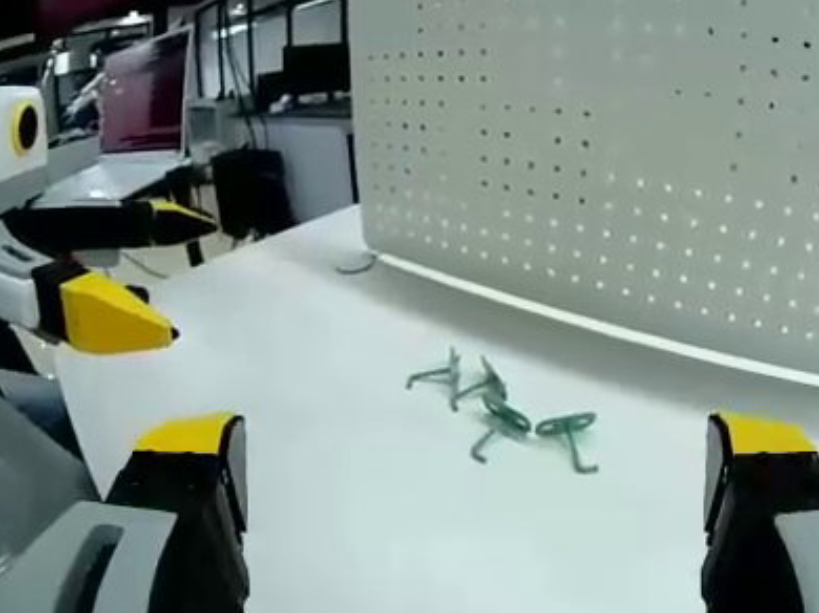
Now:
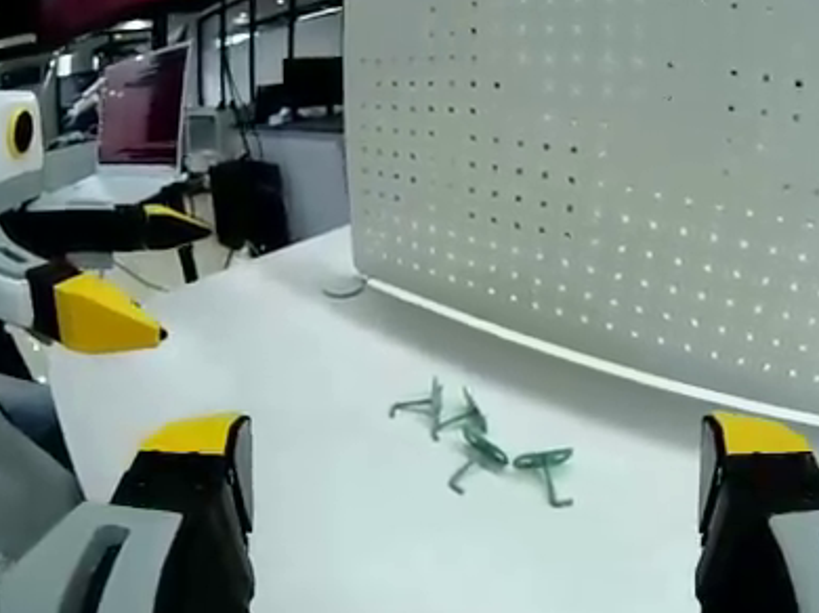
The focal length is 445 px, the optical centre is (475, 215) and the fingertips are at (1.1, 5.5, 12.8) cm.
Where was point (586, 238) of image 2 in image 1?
[601, 202]
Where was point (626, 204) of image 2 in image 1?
[640, 168]
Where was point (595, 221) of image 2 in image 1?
[609, 185]
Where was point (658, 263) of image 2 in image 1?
[674, 225]
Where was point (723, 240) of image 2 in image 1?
[738, 200]
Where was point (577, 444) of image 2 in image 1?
[600, 409]
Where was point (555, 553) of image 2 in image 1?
[581, 519]
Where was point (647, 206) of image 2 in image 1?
[661, 169]
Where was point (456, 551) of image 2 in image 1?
[480, 521]
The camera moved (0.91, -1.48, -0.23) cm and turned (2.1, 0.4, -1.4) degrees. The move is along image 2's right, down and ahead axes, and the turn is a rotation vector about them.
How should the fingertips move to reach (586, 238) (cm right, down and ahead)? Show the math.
Same point in image 1: (601, 202)
Lens distortion: small
Without the rotation = (601, 202) rotated by (-2.1, -0.4, 1.4) degrees = (598, 221)
Disparity in y = 221 - 238 = -17 px
Pixels from centre = 221 - 215 = 6 px
Depth = (focal length · move down - pixels from centre · move ahead) / disparity = (445 · (-1.48) - 6 · (-0.23)) / (-17) = (-658.6 - (-1.38)) / (-17) = -657.22 / (-17) = 38.7 cm
Right of the camera ≈ 9.9 cm
Down from the camera ≈ 2.0 cm
From the fingertips = (right, down, depth) - fingertips = (9.9, 2.0, 38.7) - (1.1, 5.5, 12.8) = (8.8, -3.5, 25.9) cm
Between the fingers? no
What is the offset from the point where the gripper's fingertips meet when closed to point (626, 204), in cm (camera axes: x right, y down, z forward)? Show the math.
Same point in image 1: (640, 168)
Lens distortion: too large to triangulate
Depth by eye ≈ 35.0 cm
Right of the camera ≈ 12.4 cm
Down from the camera ≈ -0.9 cm
From the fingertips = (right, down, depth) - fingertips = (12.4, -0.9, 35.0) - (1.1, 5.5, 12.8) = (11.3, -6.4, 22.2) cm
Between the fingers? no
